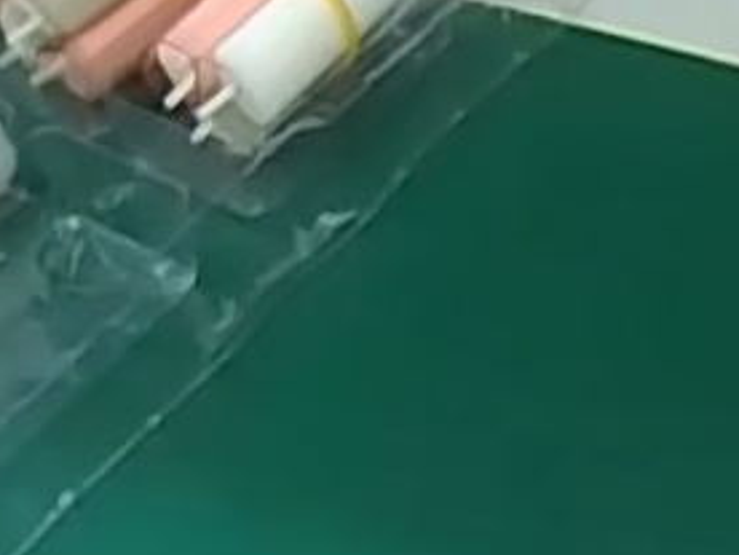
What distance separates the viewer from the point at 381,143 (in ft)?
1.227

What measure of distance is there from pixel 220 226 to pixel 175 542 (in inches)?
3.20

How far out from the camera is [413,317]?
13.15 inches

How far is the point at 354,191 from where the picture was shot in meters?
0.362

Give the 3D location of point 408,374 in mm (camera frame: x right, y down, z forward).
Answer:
(8, 20, 324)

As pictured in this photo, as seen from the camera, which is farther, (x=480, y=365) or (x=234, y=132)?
(x=234, y=132)

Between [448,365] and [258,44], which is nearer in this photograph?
[448,365]

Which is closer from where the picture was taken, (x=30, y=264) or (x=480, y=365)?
(x=480, y=365)

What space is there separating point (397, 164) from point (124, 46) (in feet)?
0.234

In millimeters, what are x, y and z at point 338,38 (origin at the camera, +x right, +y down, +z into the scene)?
(-7, -55, 367)

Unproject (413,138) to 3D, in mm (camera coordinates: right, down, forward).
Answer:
(11, -33, 375)

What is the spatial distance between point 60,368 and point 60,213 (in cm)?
4.3

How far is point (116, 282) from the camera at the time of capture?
0.349 meters

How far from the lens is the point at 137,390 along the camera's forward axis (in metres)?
0.330

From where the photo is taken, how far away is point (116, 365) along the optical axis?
33.4cm

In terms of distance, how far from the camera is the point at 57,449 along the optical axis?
0.319 metres

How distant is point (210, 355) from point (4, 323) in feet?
0.153

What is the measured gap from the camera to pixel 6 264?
0.356 meters

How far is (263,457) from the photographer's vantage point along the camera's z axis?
1.038ft

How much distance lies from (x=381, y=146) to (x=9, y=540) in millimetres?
128

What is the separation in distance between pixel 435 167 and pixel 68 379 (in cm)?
9.7
